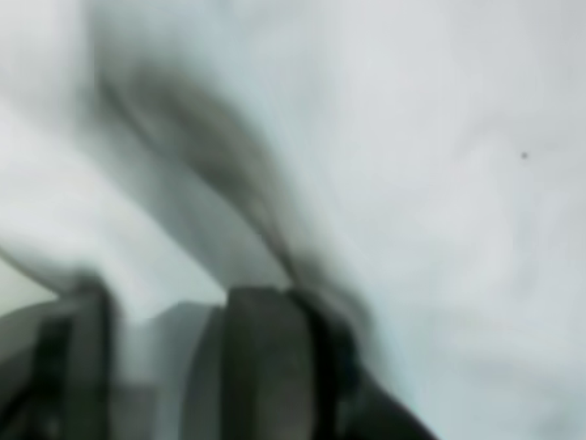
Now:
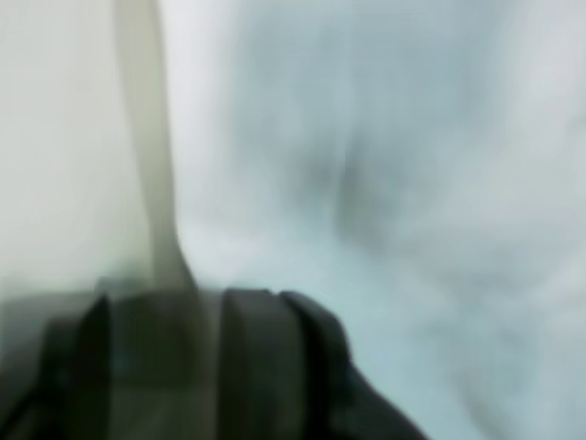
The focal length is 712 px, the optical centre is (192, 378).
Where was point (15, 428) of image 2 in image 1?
on the gripper
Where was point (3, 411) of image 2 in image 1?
on the gripper
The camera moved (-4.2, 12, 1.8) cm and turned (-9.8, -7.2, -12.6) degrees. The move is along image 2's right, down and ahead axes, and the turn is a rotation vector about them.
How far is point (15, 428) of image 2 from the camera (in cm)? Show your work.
Match in image 1: it moves with the camera, so can't triangulate
Depth ≈ 8.9 cm
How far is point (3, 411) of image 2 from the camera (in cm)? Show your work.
Match in image 1: it moves with the camera, so can't triangulate
Depth ≈ 9.1 cm
